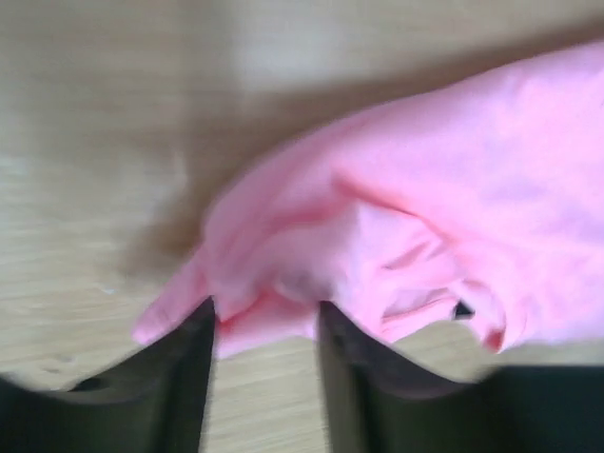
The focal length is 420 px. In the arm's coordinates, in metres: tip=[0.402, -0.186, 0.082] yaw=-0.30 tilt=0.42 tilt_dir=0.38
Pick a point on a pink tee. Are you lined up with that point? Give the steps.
Pink tee: pixel (469, 192)
Going straight down, the gripper lands at: (235, 237)
Offset right in the image ≈ 0.128 m
Offset up in the image ≈ 0.003 m
Image right, in the arm's axes = (cos(yaw), sin(yaw)) = (cos(-0.30), sin(-0.30)) = (0.955, -0.296)
Image up, in the arm's axes = (-sin(yaw), cos(yaw)) = (0.296, 0.955)
Move = offset right × image right + offset up × image up = 0.128 × (0.955, -0.296) + 0.003 × (0.296, 0.955) = (0.123, -0.035) m
Goal = tip + move = (0.402, -0.186) + (0.123, -0.035) = (0.525, -0.221) m
Distance to move = √(0.123² + (-0.035)²) = 0.128 m
Lined up (within 0.02 m)? 0.128 ≥ 0.02, so no
